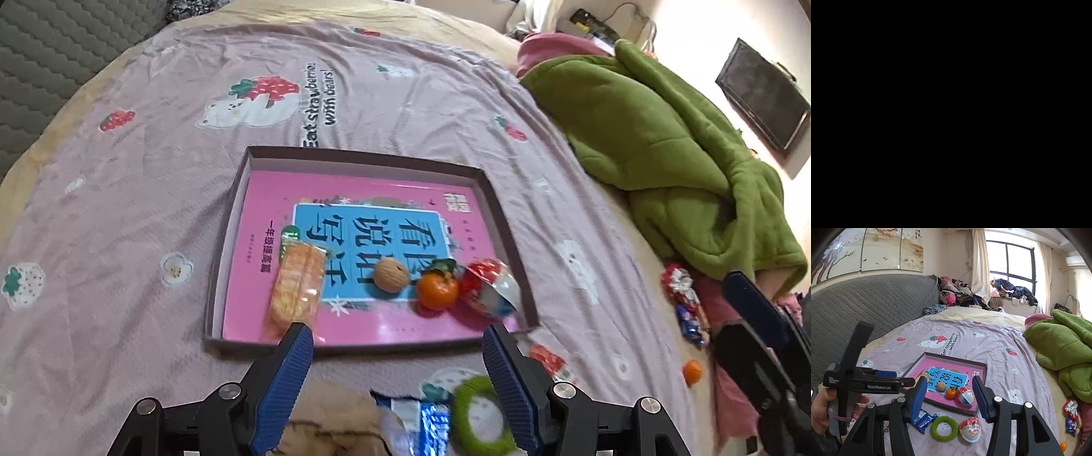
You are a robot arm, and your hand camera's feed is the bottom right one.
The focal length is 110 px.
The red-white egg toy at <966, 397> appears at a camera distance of 11.4 inches.
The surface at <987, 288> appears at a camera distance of 80.6 inches.
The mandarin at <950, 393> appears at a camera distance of 12.8 inches.
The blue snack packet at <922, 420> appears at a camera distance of 9.5 inches.
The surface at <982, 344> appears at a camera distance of 24.1 inches.
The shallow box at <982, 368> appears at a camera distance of 17.5 inches.
